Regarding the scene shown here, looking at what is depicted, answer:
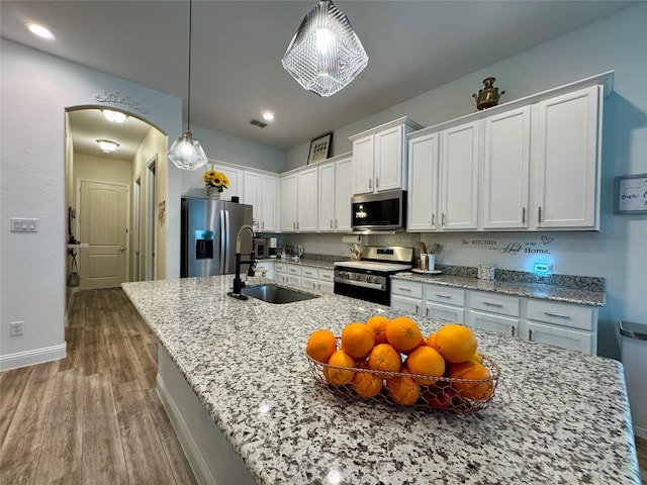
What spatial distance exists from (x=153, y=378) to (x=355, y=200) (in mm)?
2741

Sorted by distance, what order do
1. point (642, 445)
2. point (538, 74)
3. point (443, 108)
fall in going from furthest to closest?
point (443, 108)
point (538, 74)
point (642, 445)

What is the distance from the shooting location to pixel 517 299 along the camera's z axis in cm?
198

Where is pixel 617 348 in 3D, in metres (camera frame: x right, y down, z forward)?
(2.11, 0.76, 1.95)

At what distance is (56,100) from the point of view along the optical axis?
2598 millimetres

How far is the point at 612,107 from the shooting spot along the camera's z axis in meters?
2.01

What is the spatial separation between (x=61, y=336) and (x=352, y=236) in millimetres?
3387

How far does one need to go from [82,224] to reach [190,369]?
694 centimetres

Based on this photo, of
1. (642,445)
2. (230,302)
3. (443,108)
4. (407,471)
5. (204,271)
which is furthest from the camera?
(204,271)

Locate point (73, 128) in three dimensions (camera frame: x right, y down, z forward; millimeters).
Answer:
(-4043, -1838, 4387)

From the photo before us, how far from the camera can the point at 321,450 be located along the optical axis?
0.46 meters

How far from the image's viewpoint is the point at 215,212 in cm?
364

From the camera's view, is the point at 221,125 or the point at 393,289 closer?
the point at 393,289

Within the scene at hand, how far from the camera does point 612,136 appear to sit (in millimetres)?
2012

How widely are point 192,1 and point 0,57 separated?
1.90 meters

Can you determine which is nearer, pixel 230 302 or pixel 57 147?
pixel 230 302

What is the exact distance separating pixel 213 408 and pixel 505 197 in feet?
8.40

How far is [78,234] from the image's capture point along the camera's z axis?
5.67m

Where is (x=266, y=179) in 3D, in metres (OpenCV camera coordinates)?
(-0.98, -1.08, 4.65)

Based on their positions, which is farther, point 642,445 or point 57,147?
point 57,147

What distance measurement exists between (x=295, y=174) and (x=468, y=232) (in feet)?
9.26

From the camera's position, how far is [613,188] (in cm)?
200

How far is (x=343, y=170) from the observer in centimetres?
377
